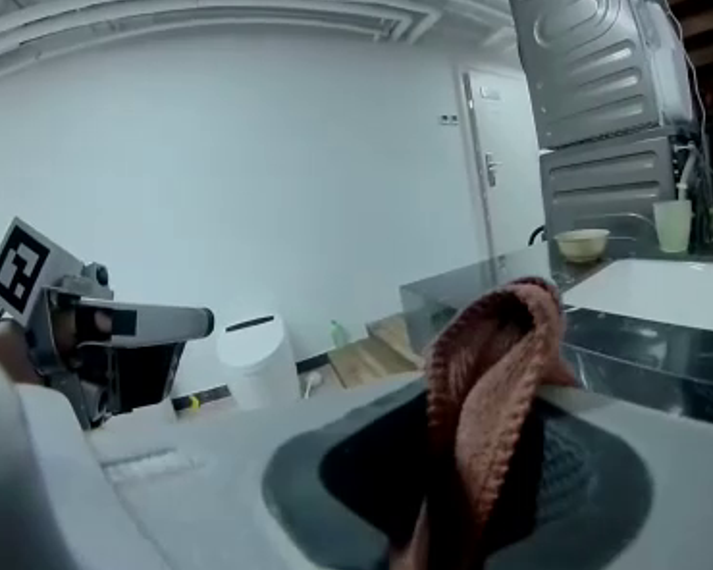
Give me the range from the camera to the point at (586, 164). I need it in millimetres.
Roughly 713 mm
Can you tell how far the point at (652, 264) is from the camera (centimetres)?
Roughly 35.7 cm
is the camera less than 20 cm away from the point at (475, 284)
No
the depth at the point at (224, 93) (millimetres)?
Roughly 1792 mm
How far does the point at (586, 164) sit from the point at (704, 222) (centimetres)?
Roughly 49.4 cm
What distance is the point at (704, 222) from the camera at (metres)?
Roughly 0.507 m
